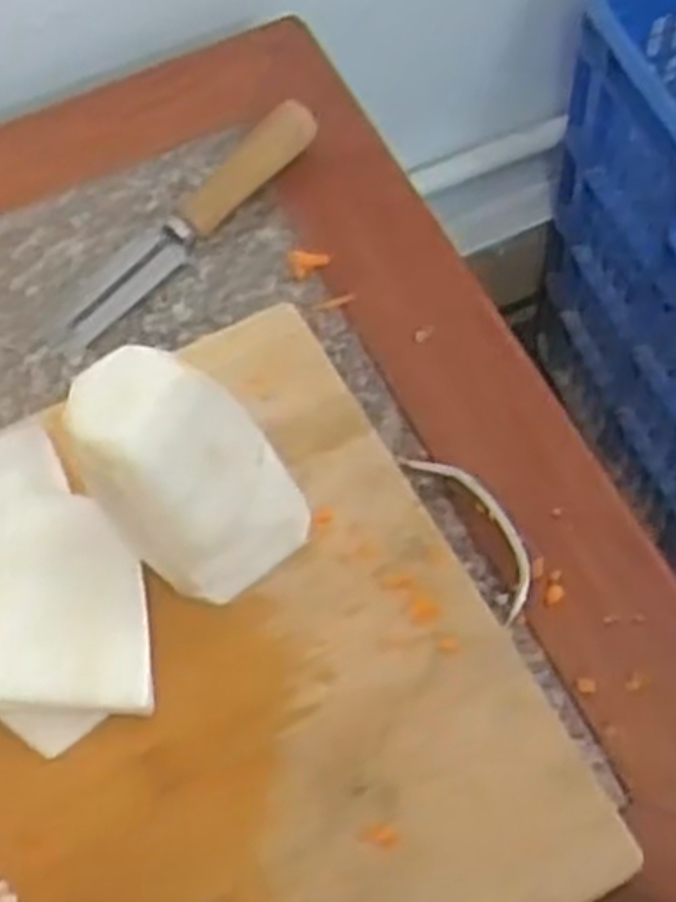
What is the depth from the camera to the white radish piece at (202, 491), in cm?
42.8
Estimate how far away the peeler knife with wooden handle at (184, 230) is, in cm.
55.8
